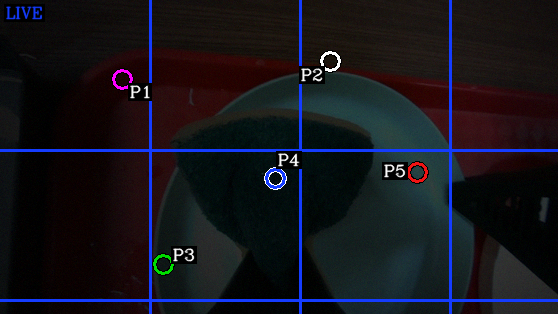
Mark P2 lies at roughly 0.184 m from the camera.
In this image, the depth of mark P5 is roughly 0.189 m.
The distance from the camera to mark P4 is 0.078 m.
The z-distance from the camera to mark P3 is 0.142 m.
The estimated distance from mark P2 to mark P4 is 0.131 m.
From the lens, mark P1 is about 0.140 m away.
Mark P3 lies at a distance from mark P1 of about 0.095 m.
